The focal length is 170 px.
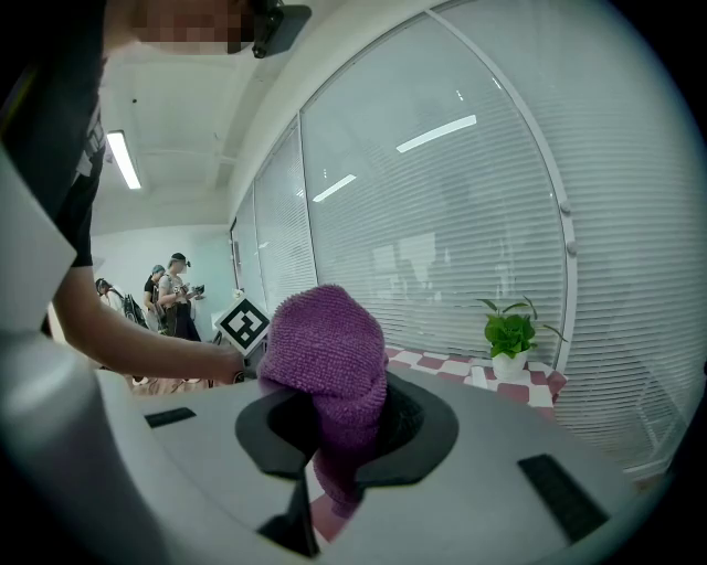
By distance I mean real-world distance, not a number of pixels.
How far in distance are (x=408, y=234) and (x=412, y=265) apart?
11.8 centimetres

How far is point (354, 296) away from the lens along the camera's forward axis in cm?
82.5

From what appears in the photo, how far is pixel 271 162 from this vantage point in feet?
4.29

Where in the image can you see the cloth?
(328, 342)

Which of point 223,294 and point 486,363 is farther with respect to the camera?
point 223,294

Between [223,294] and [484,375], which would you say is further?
[223,294]

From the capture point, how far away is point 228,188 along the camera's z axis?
8.650ft

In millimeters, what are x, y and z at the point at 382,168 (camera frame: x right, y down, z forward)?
(122, -458, 611)

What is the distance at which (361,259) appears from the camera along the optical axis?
2.497 ft

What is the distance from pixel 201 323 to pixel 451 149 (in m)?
3.85

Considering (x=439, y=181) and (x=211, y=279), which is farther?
(x=211, y=279)

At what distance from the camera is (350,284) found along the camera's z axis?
830 millimetres

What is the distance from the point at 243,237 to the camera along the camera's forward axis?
210.8 centimetres

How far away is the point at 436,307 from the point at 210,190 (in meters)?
4.18

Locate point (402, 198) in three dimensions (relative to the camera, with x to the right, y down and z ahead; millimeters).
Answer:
(188, -308, 585)

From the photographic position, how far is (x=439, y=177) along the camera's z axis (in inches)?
18.98

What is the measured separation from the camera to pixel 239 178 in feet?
6.63

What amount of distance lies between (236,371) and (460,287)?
2.019 feet
